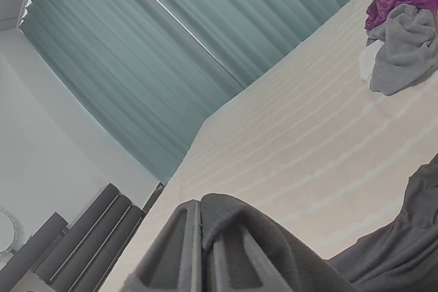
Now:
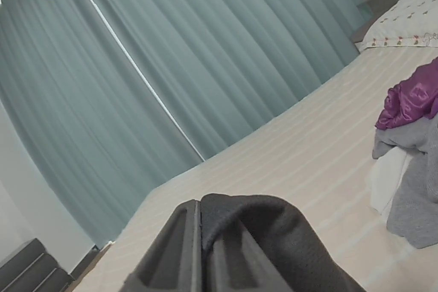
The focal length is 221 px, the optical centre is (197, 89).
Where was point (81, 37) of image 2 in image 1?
[119, 1]
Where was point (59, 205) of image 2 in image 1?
[125, 153]
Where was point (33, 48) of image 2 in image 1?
[77, 21]
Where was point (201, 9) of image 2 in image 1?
out of view
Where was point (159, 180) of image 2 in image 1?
[209, 113]
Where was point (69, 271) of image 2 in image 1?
[141, 207]
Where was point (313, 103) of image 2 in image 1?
[331, 24]
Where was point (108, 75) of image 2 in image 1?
[151, 30]
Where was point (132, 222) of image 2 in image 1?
[194, 143]
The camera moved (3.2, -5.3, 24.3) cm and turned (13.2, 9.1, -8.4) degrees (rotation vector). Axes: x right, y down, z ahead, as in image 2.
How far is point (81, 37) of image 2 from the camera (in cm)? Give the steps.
Match in image 1: (119, 1)
Lens distortion: too large to triangulate
Depth by eye ≈ 164.9 cm
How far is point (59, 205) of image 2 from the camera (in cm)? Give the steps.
Match in image 1: (125, 153)
Lens distortion: too large to triangulate
Depth by eye ≈ 189.8 cm
